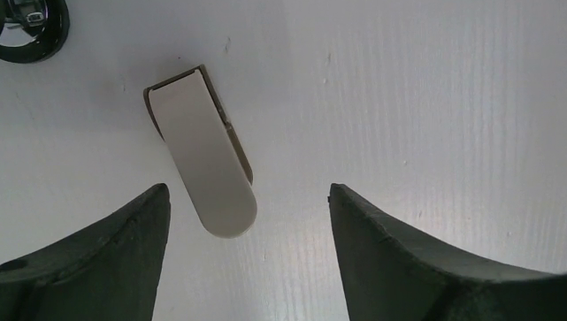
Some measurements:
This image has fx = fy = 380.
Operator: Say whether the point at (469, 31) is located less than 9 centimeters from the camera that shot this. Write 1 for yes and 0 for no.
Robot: 0
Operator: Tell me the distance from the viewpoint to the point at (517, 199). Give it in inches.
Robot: 9.0 inches.
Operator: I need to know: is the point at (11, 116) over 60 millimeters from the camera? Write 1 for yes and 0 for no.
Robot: 1
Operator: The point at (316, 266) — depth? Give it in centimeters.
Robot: 21.6 centimeters.
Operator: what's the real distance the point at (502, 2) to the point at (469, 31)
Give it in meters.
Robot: 0.020 meters.
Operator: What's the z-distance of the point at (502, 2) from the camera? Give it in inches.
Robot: 7.3 inches.
